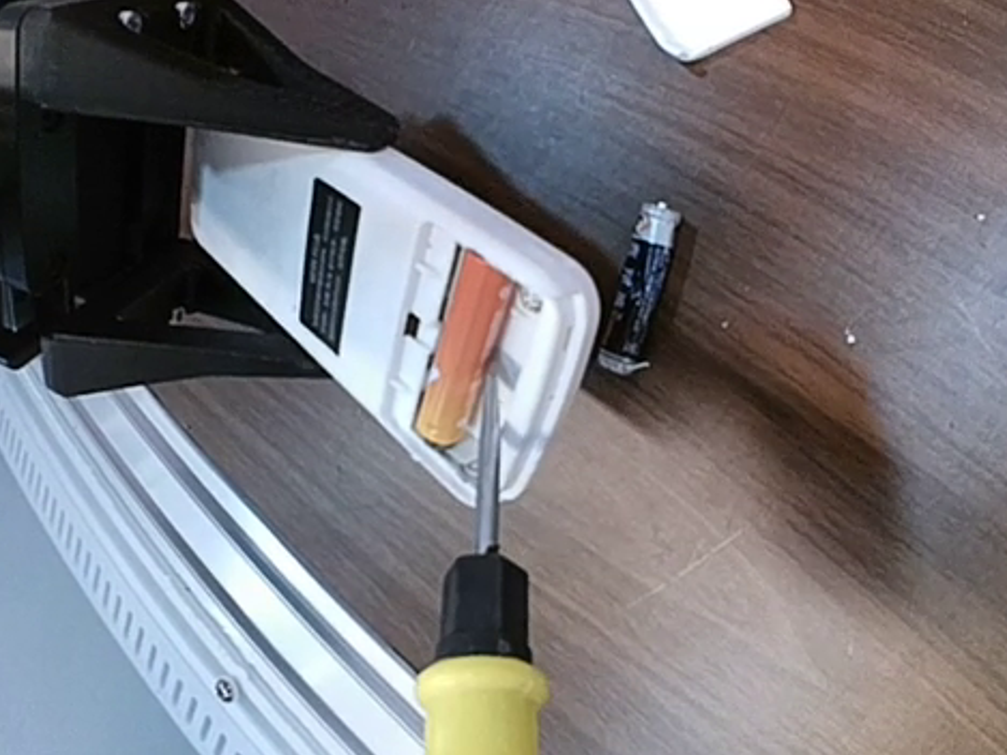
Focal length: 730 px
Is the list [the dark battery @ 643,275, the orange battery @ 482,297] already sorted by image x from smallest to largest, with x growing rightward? no
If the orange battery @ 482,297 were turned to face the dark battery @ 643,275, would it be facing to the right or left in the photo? right
